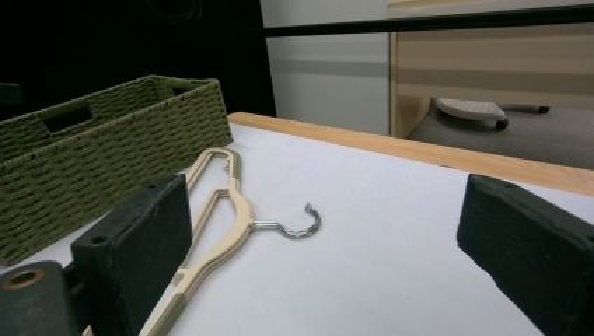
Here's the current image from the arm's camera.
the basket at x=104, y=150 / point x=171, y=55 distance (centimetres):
87.3
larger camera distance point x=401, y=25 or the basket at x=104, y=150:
point x=401, y=25
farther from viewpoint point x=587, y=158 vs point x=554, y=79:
point x=587, y=158
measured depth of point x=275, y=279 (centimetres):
30.1
